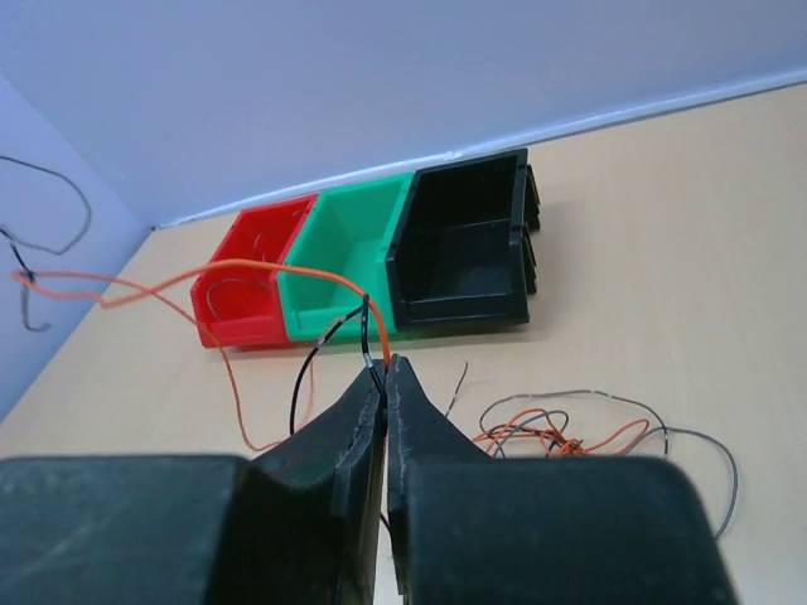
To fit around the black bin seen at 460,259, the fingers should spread 12.3 cm.
